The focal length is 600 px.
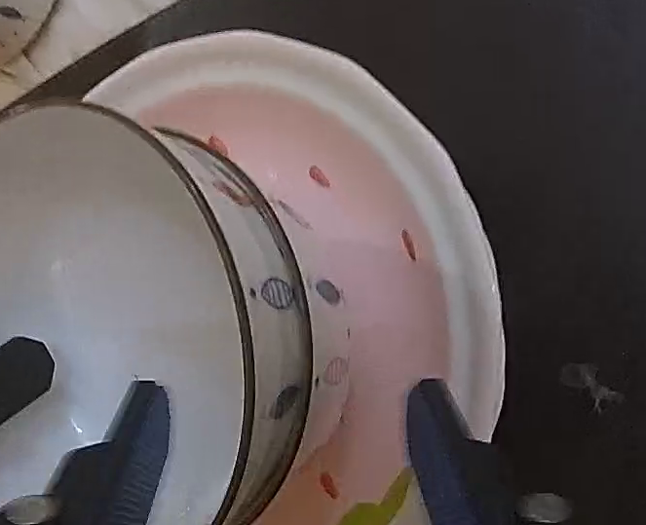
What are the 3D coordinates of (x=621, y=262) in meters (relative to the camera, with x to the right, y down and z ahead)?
(0.090, 0.001, 0.166)

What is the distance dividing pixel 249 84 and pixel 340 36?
51 millimetres

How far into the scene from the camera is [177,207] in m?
0.149

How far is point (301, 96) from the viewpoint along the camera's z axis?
174 mm

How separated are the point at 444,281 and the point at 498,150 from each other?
0.058 meters

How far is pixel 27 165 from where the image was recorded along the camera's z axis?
142mm

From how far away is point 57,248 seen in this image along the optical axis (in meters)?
0.162

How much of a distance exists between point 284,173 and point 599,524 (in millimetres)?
153

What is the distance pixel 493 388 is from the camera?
138 mm

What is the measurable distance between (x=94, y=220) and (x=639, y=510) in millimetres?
185

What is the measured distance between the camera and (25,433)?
156 mm

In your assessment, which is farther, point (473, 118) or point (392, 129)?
point (473, 118)

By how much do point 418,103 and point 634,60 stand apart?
7.6 cm

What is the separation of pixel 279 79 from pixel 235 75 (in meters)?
0.017

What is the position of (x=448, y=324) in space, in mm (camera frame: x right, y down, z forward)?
(32, 16, 152)

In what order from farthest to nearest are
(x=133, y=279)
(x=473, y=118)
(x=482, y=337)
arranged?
1. (x=473, y=118)
2. (x=133, y=279)
3. (x=482, y=337)

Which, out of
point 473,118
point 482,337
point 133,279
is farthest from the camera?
point 473,118

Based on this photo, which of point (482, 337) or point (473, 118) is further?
point (473, 118)

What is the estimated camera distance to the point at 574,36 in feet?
0.572

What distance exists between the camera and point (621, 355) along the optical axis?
0.539 feet

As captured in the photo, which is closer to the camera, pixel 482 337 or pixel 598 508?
pixel 482 337

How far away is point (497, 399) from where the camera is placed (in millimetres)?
139

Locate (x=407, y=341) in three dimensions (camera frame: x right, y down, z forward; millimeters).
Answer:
(24, 22, 169)
